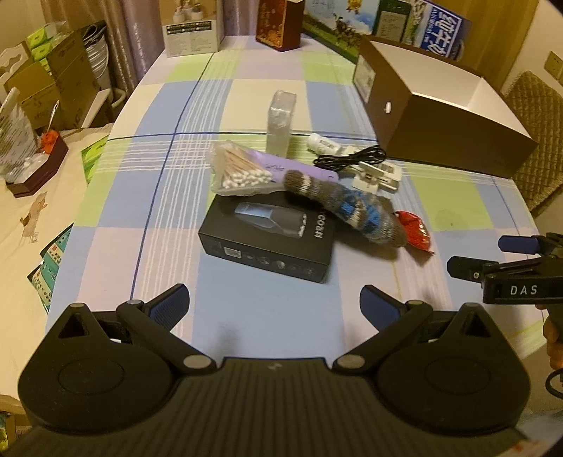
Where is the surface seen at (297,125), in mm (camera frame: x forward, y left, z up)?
(400, -35, 157)

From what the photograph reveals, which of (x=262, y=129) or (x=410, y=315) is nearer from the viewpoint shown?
(x=410, y=315)

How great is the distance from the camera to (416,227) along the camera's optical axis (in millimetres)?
272

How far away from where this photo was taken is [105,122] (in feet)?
3.647

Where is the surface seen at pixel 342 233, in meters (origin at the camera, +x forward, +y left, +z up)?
(0.300, -0.078, -0.011)

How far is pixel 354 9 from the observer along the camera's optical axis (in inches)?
17.29

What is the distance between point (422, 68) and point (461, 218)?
0.357 m

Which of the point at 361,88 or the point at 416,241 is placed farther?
the point at 361,88

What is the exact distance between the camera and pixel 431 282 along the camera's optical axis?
27.1 centimetres

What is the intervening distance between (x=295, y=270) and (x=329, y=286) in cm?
4.5

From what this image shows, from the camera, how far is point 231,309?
247 millimetres

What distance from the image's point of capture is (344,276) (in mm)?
272

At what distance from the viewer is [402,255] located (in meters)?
0.289

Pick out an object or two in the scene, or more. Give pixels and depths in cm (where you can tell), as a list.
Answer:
- black cable (356, 158)
- red snack packet (417, 230): 27.0 cm
- woven chair (532, 108)
- black product box (269, 238): 24.1 cm
- white clip (380, 173): 31.2 cm
- clear plastic case (279, 121)

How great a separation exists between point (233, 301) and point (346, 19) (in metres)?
0.654

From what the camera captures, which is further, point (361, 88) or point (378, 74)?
point (361, 88)

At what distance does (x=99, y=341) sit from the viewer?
0.059 m

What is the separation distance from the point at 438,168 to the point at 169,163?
426 mm
